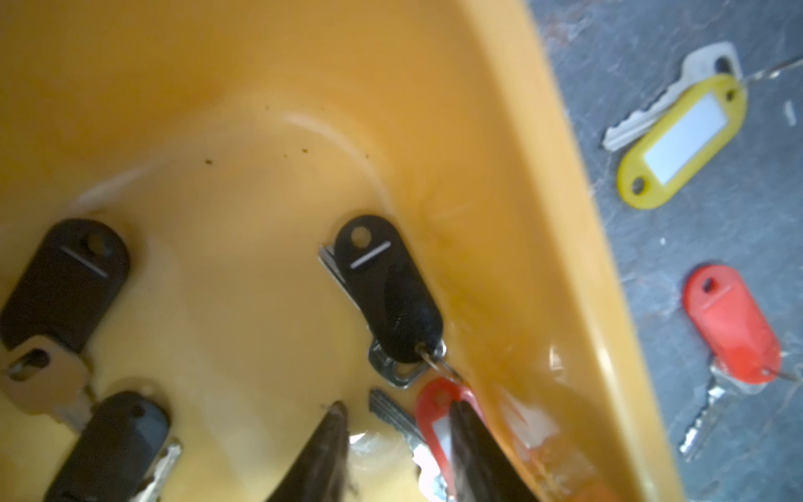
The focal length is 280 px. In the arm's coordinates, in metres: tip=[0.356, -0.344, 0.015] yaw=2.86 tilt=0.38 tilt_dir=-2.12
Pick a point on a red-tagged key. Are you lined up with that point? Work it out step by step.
Red-tagged key: pixel (723, 311)
Spot straight below the gripper: (397, 404)
Gap right in the image ≈ 0.122 m
Gap up in the image ≈ 0.028 m
Image right, in the arm's axes = (cos(yaw), sin(yaw)) = (cos(2.86), sin(2.86)) = (-0.961, 0.278)
Image up, in the arm's axes = (-sin(yaw), cos(yaw)) = (-0.278, -0.961)
Move = gap right × image right + gap up × image up = 0.122 × (-0.961, 0.278) + 0.028 × (-0.278, -0.961) = (-0.125, 0.007) m
Goal = tip + move = (0.356, -0.344) + (-0.125, 0.007) = (0.231, -0.337) m
Length of the move = √((-0.125)² + 0.007²) = 0.125 m
Lined up (within 0.02 m)? 0.125 ≥ 0.02, so no
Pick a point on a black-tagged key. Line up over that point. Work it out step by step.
Black-tagged key: pixel (386, 286)
Spot straight below the gripper: (397, 404)
Gap right in the image ≈ -0.004 m
Gap up in the image ≈ 0.040 m
Image right, in the arm's axes = (cos(yaw), sin(yaw)) = (cos(2.86), sin(2.86)) = (-0.961, 0.278)
Image up, in the arm's axes = (-sin(yaw), cos(yaw)) = (-0.278, -0.961)
Move = gap right × image right + gap up × image up = -0.004 × (-0.961, 0.278) + 0.040 × (-0.278, -0.961) = (-0.007, -0.040) m
Goal = tip + move = (0.356, -0.344) + (-0.007, -0.040) = (0.349, -0.384) m
Length of the move = √((-0.007)² + (-0.040)²) = 0.041 m
Lined up already (within 0.02 m)? 0.041 ≥ 0.02, so no
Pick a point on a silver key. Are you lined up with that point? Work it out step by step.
Silver key: pixel (729, 389)
Spot straight below the gripper: (397, 404)
Gap right in the image ≈ 0.136 m
Gap up in the image ≈ -0.004 m
Image right, in the arm's axes = (cos(yaw), sin(yaw)) = (cos(2.86), sin(2.86)) = (-0.961, 0.278)
Image up, in the arm's axes = (-sin(yaw), cos(yaw)) = (-0.278, -0.961)
Move = gap right × image right + gap up × image up = 0.136 × (-0.961, 0.278) + (-0.004) × (-0.278, -0.961) = (-0.130, 0.042) m
Goal = tip + move = (0.356, -0.344) + (-0.130, 0.042) = (0.226, -0.302) m
Length of the move = √((-0.130)² + 0.042²) = 0.137 m
Lined up (within 0.02 m)? 0.137 ≥ 0.02, so no
